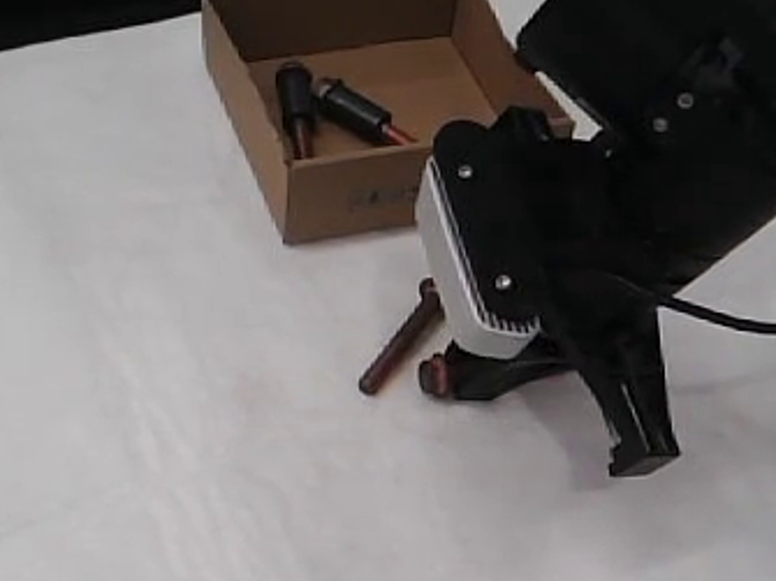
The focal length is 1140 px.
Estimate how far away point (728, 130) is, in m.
0.324
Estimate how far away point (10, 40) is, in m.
0.620
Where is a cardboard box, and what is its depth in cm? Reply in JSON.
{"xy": [334, 197], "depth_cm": 52.4}
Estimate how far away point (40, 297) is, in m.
0.505
